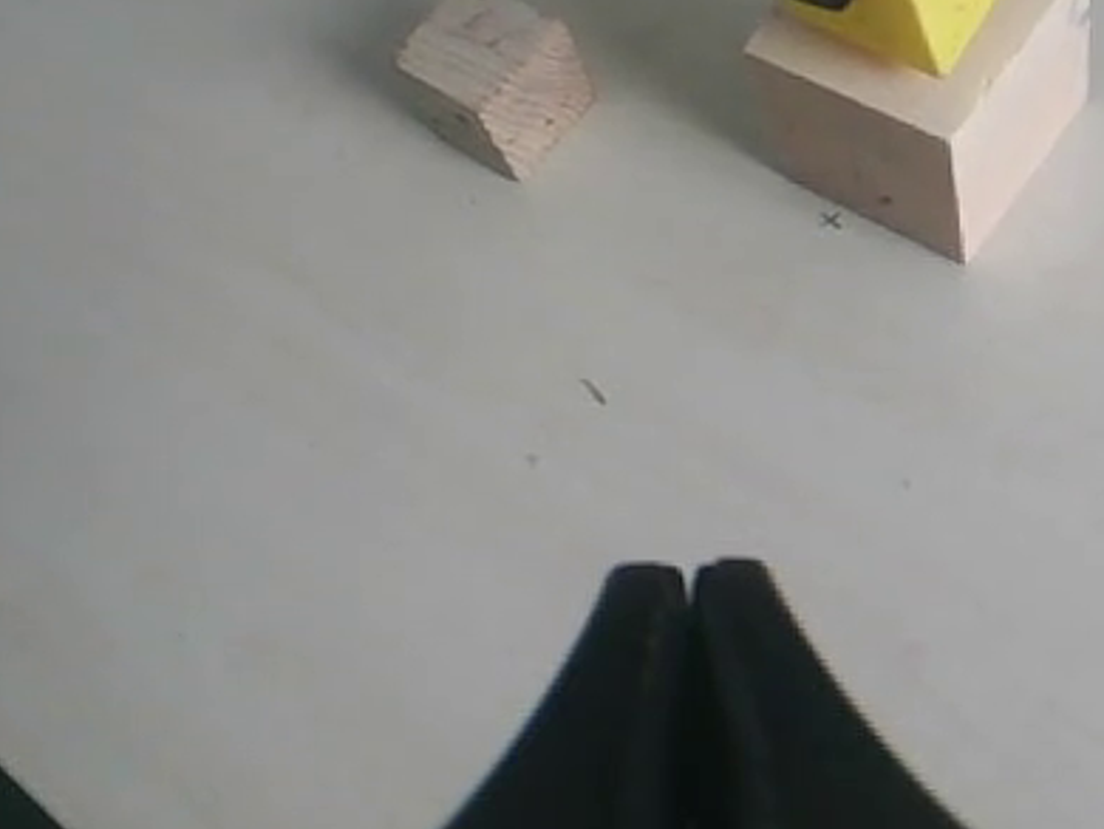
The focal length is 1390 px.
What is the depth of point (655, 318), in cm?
50.6
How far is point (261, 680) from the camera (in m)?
0.474
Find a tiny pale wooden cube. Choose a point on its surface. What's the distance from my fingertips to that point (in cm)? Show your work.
Where the fingertips would meet: pixel (689, 671), depth ≈ 12.0 cm
Tiny pale wooden cube: pixel (918, 151), depth ≈ 43.6 cm
Forward = object depth - fingertip depth = 43.6 - 12.0 = 31.6 cm
Right of the fingertips ≈ 7.6 cm
Down from the fingertips ≈ -7.4 cm
Total distance = √(forward² + right² + down²) = √(31.6² + 7.6² + (-7.4)²) = 33.3 cm
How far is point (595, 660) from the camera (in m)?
0.097
